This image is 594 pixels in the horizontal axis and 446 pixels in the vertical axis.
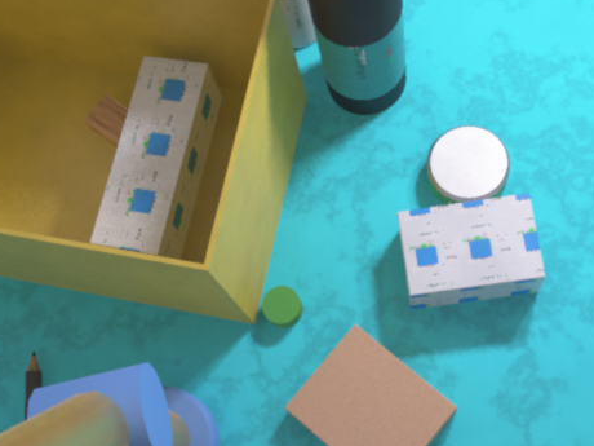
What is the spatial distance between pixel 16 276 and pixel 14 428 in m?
0.438

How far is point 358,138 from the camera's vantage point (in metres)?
1.027

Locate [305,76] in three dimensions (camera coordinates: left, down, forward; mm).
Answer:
(-9, -162, 1058)

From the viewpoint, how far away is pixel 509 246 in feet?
2.973

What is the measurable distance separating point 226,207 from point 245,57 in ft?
0.785

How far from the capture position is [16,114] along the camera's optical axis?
108.9cm

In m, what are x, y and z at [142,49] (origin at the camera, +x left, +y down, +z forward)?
(0.164, -0.184, 1.015)

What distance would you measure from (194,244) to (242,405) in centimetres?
17.9

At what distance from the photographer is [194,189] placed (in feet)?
3.243

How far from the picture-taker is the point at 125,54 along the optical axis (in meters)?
1.038

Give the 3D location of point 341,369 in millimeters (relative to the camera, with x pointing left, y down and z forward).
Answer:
(-44, 143, 924)

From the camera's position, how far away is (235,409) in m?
0.957

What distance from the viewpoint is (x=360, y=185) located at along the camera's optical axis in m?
1.011

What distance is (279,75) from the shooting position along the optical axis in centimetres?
90.6

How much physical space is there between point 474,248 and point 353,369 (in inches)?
6.53

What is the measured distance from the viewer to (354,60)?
913mm
